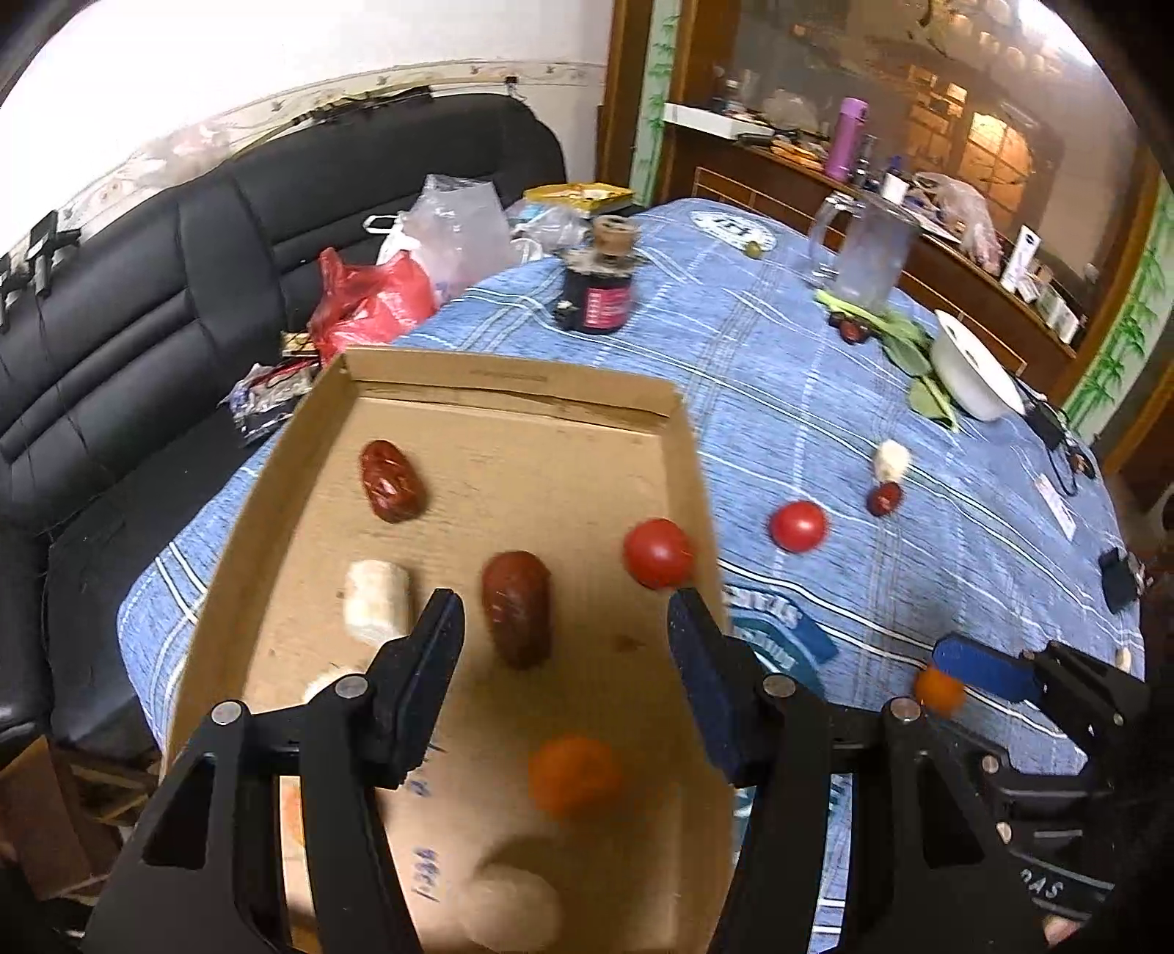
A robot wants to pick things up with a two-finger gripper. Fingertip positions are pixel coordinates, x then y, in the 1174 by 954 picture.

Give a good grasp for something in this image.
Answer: [[793, 492], [803, 587]]

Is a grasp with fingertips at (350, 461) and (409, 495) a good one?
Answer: No

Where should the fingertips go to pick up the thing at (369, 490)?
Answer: [[349, 506], [436, 476]]

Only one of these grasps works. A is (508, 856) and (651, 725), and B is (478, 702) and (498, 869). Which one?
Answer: A

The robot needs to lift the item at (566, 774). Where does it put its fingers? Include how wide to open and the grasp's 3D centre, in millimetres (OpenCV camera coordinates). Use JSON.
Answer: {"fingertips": [[500, 778], [639, 771]], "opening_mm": 53, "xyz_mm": [2, 112, 144]}

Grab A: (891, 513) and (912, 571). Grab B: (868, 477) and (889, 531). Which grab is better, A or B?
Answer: B

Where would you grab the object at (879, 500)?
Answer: [[866, 480], [899, 525]]

